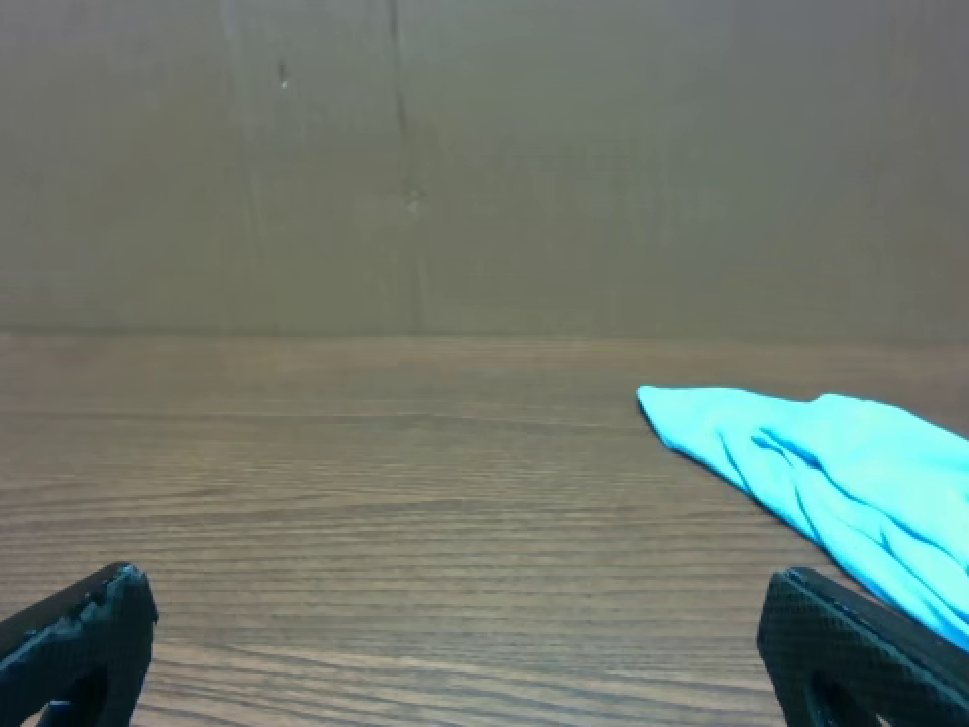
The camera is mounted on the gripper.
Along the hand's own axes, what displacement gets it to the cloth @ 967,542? In the tool frame, the offset from the fingertips to the cloth @ 967,542 is 10.4 inches to the right, 6.0 inches down and 7.7 inches forward.
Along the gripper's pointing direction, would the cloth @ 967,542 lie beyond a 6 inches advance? yes
